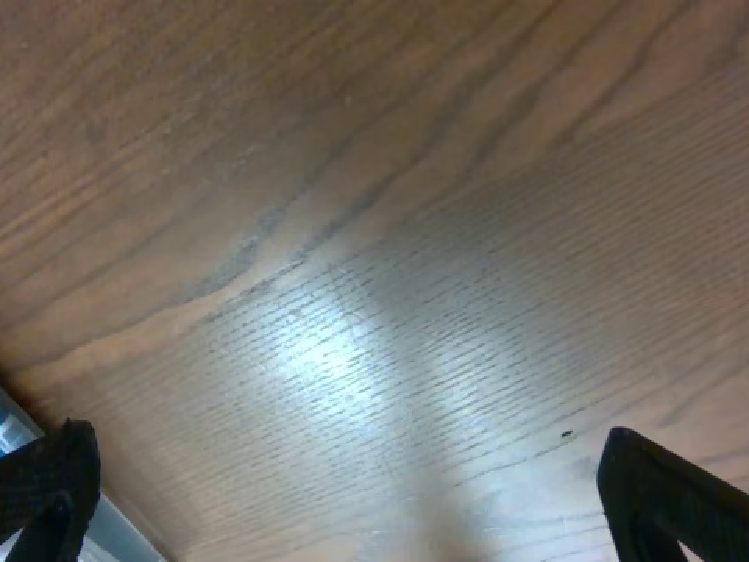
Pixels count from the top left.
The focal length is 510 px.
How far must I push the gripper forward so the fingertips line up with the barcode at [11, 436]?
129 millimetres
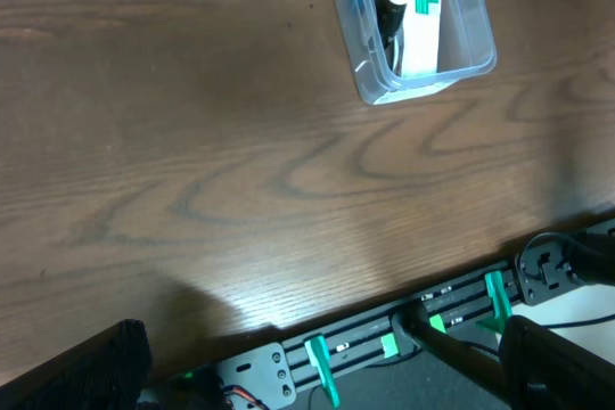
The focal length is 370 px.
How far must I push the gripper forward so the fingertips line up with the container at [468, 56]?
379 millimetres
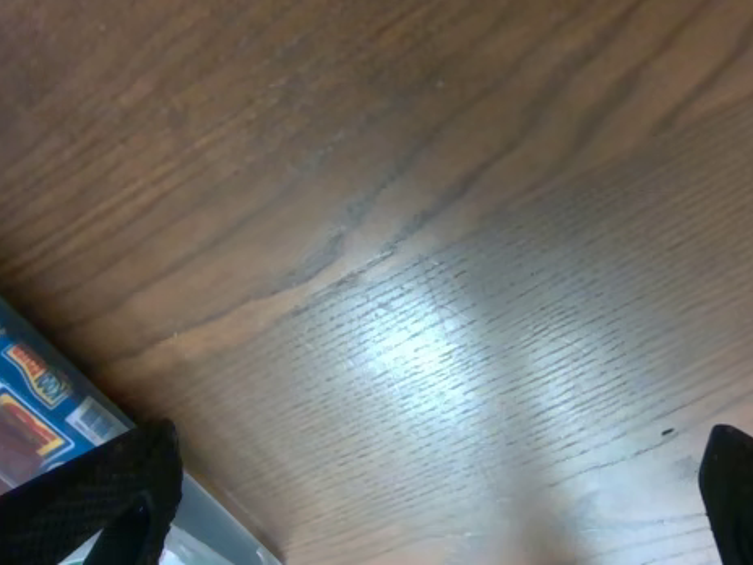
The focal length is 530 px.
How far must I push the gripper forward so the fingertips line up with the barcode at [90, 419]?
134 millimetres
